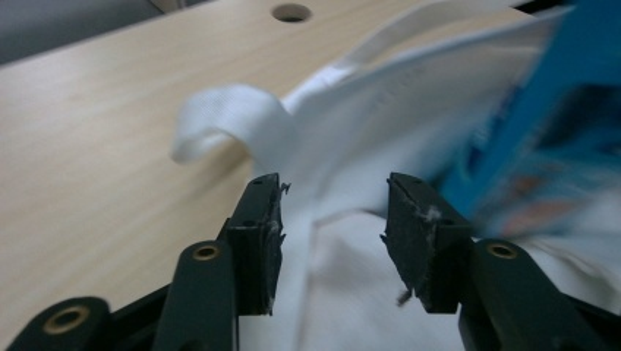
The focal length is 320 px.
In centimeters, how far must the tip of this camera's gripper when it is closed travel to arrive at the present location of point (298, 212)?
9.6

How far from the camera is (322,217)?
0.688ft

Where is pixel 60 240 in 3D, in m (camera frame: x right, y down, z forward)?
(-0.156, 0.041, 0.198)

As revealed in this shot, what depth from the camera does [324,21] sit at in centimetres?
39.1

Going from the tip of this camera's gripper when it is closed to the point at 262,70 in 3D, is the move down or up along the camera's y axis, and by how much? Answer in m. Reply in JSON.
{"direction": "up", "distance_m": 0.112}

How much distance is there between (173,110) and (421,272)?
0.852 feet

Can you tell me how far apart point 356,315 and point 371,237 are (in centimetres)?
4.7

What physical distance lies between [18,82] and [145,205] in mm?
194

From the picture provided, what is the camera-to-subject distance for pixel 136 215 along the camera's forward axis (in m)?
0.21

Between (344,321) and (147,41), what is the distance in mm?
341

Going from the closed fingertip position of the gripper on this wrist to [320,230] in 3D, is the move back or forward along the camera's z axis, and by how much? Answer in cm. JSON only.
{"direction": "forward", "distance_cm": 9.4}

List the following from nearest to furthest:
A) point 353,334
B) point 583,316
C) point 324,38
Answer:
point 583,316 < point 353,334 < point 324,38

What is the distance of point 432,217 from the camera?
0.247ft

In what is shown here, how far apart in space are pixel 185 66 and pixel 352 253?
0.820 feet

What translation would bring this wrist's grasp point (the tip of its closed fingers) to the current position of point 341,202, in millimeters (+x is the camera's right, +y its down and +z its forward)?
(11, 12, 100)

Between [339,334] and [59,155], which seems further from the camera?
[59,155]

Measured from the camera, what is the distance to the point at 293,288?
18.4 centimetres

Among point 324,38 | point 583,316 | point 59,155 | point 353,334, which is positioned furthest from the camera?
point 324,38

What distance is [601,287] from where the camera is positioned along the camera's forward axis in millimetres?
175

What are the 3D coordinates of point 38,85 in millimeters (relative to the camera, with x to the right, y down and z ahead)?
(-244, -81, 284)

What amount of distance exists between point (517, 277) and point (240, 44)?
0.35m

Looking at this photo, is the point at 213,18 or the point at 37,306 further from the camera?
the point at 213,18

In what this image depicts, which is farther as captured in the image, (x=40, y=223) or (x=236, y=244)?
(x=40, y=223)

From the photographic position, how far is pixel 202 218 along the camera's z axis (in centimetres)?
21.5

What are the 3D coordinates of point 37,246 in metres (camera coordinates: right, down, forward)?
(-0.168, 0.044, 0.194)

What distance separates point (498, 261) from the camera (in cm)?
6.5

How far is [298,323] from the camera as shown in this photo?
17.4cm
